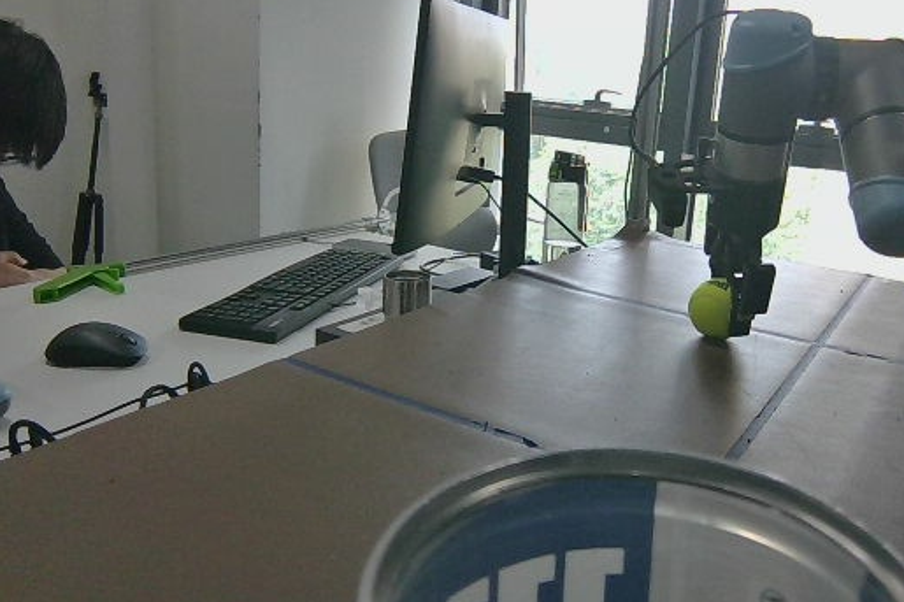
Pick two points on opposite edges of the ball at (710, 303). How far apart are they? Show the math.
Actual size ≈ 6.0 cm
Opposite edges: (710, 279), (710, 336)
Size in the image = 336 − 279 = 57 px
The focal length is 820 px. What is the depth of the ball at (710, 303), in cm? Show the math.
Depth = focal length × actual size / size in the image = 820 × 6.0 / 57 = 86.3 cm
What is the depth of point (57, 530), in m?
0.466
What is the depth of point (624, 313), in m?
0.965
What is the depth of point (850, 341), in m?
0.928
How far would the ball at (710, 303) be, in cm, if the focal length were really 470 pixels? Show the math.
Depth = focal length × actual size / size in the image = 470 × 6.0 / 57 = 49.5 cm
